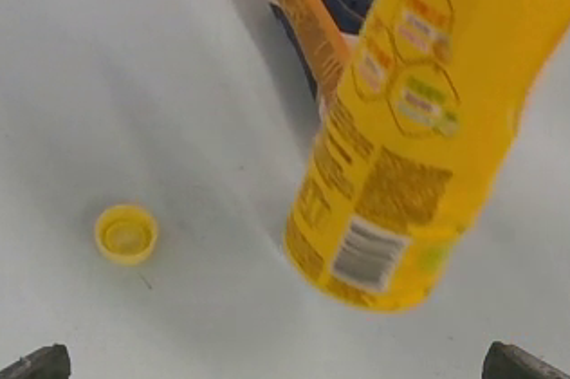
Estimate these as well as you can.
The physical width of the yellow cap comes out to 1.2 in.
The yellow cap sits 14.0 in from the camera.
